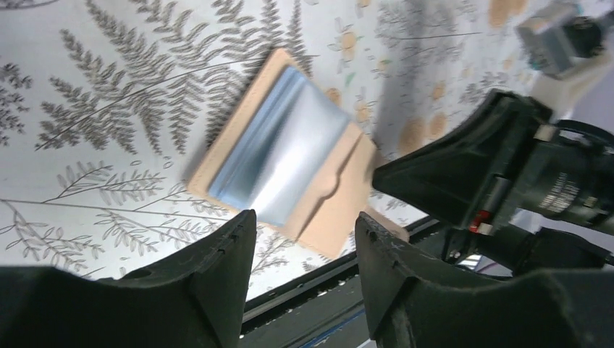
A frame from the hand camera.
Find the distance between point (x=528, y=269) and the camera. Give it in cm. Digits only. 40.9
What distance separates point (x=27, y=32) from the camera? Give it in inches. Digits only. 5.0
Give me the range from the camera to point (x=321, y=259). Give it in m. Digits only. 0.291
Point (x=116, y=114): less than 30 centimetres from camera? Yes
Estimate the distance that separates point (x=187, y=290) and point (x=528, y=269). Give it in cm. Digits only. 48.0
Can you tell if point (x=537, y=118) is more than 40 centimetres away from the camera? No
